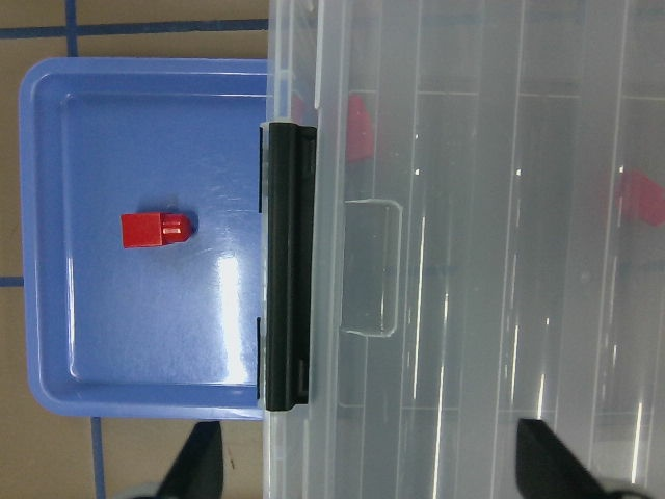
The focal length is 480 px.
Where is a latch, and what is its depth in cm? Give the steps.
Pixel: (287, 264)
Edges: (288, 123), (288, 410)
Size in the image = 410 − 123 = 287 px
Physical size ≈ 17.8 cm
Distance = focal length × physical size / size in the image = 480 × 17.8 / 287 = 29.8 cm
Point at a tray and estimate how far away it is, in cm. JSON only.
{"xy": [135, 322], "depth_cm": 47.8}
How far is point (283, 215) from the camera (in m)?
0.296
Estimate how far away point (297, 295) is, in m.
0.302
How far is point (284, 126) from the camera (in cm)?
28.9
